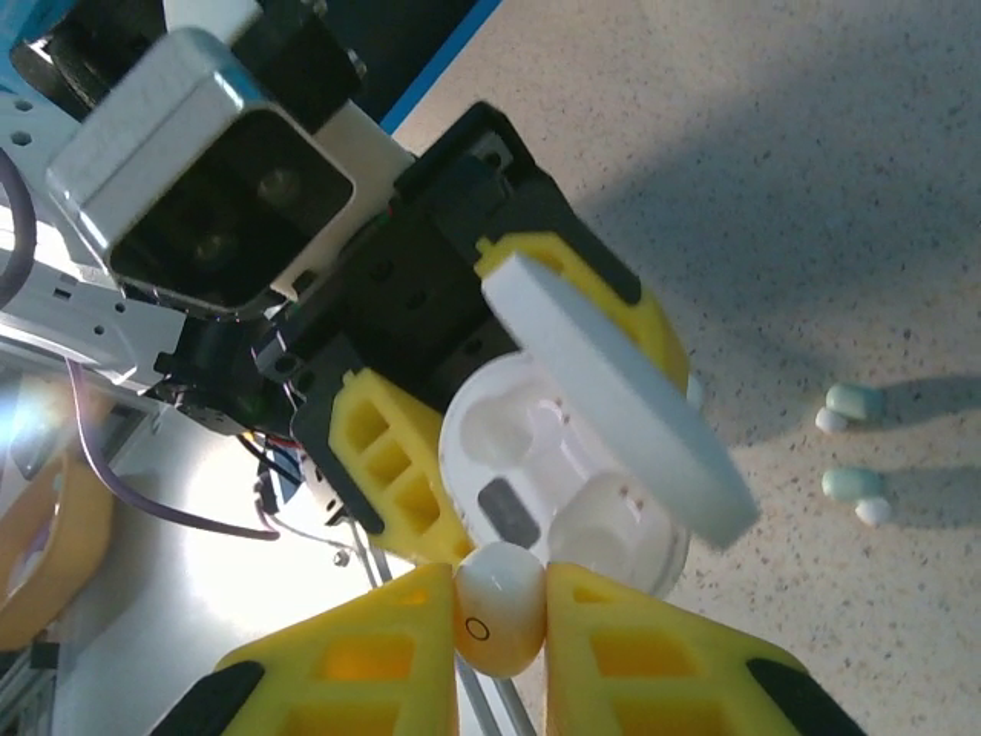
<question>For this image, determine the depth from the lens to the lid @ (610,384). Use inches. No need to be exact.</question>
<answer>3 in</answer>
